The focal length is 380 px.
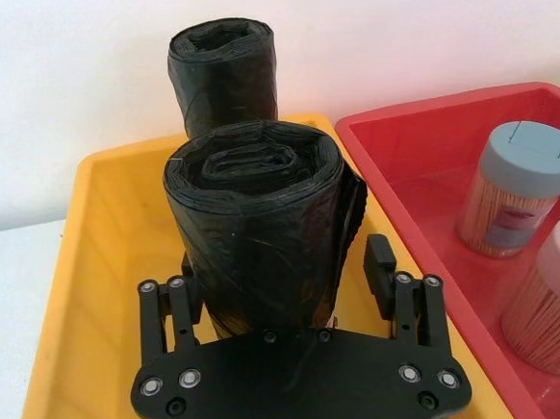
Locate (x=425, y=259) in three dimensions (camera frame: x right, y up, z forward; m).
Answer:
(0.074, -0.026, 0.193)

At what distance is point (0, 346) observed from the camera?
0.840ft

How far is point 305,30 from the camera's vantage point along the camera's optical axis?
0.276 m

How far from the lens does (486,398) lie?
0.469 ft

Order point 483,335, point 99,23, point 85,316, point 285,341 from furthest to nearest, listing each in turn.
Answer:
1. point 99,23
2. point 85,316
3. point 483,335
4. point 285,341

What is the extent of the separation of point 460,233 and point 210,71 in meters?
0.226

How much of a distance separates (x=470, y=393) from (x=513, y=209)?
17.4cm

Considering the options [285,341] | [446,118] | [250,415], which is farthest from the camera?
[446,118]

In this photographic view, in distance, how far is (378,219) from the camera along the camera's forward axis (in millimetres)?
214

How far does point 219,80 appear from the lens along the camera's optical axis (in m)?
0.155

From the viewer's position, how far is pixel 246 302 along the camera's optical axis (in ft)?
0.409

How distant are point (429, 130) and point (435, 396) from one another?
0.251m

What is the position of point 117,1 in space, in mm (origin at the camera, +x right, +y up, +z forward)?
(-105, 135, 241)

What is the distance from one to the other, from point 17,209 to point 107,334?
7.60 inches

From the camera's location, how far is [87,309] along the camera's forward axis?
8.03 inches

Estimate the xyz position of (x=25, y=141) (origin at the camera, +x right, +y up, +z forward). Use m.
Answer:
(-0.202, 0.054, 0.296)

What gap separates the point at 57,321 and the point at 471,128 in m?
0.324

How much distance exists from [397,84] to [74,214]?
0.875 feet

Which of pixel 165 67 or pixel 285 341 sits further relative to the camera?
pixel 165 67

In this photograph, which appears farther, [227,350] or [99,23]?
[99,23]

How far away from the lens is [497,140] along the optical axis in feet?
0.770

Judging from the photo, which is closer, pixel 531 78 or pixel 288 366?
pixel 288 366

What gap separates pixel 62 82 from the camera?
269 mm
